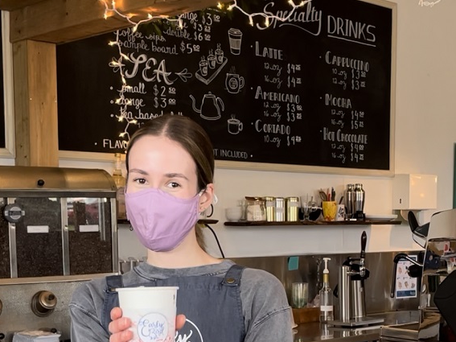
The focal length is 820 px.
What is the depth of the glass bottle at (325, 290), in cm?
510.9
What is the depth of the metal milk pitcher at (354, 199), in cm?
538.3
